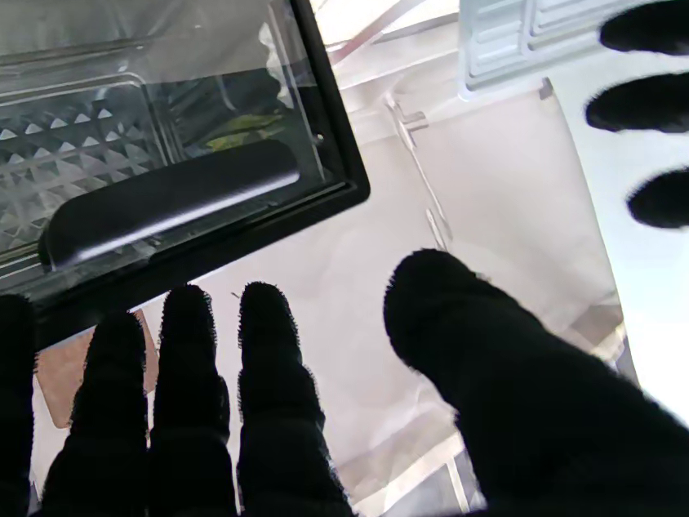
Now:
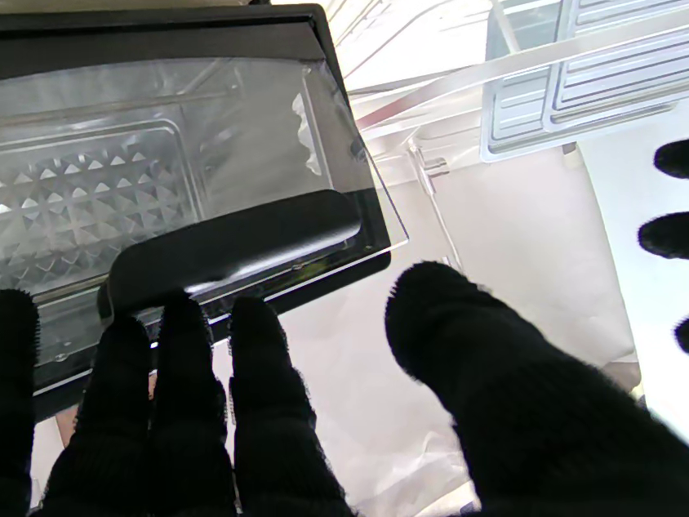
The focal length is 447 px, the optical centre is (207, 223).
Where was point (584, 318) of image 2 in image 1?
[566, 263]
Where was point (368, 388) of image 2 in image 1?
[358, 345]
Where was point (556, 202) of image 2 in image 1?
[535, 149]
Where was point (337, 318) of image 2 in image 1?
[324, 277]
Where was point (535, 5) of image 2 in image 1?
out of view
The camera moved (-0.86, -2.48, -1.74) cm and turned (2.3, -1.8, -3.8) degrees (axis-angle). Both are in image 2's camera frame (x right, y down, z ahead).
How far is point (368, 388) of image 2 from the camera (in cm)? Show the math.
Same point in image 1: (358, 345)
Lens distortion: small
With the camera's turn undone = (358, 345) rotated by (-2.3, 1.8, 3.8) degrees = (367, 376)
Shift in y = 376 - 388 = -12 px
Pixels from centre = 376 - 223 = 153 px
Depth = (focal length * move down - pixels from centre * move ahead) / shift = (447 * (-2.48) - 153 * (-1.74)) / (-12) = (-1108.56 - (-266.22)) / (-12) = -842.34 / (-12) = 70.2 cm
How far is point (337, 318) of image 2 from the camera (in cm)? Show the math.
Same point in image 1: (324, 277)
Lens distortion: small
With the camera's turn undone = (324, 277) rotated by (-2.3, 1.8, 3.8) degrees = (335, 304)
Shift in y = 304 - 318 = -14 px
Pixels from centre = 304 - 223 = 81 px
Depth = (focal length * move down - pixels from centre * move ahead) / shift = (447 * (-2.48) - 81 * (-1.74)) / (-14) = (-1108.56 - (-140.94)) / (-14) = -967.62 / (-14) = 69.1 cm
